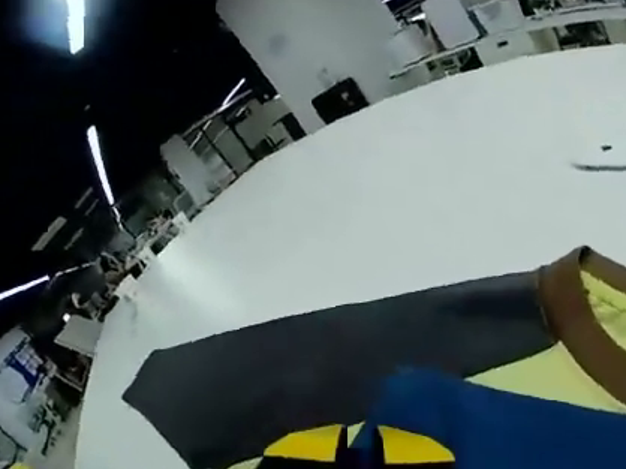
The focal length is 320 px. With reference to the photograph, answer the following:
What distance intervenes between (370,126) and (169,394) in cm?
64.1

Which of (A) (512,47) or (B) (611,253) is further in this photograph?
(A) (512,47)

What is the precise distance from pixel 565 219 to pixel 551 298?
2.67 inches

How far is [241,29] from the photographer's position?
8.710ft

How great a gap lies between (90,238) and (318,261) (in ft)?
20.034

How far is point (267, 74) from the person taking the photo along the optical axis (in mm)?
2876

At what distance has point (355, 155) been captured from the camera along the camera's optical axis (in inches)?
20.74

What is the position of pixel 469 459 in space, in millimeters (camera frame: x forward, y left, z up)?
(77, -52, -75)

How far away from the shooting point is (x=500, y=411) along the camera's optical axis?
85 millimetres

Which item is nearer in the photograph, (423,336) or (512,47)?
(423,336)

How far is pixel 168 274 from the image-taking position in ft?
2.440

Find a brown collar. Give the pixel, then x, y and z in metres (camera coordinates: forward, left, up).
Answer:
[598, 346], at (0.076, -0.105, -0.038)

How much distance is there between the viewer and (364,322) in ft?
0.578

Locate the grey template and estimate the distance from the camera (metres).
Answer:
[336,355], 0.168 metres

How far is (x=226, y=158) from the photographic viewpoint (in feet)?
17.678

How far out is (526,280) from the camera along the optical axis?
0.124 meters

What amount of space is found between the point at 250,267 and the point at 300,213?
0.105 metres

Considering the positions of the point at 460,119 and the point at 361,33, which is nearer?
the point at 460,119

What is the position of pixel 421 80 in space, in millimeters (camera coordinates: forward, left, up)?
(2281, -837, 1304)
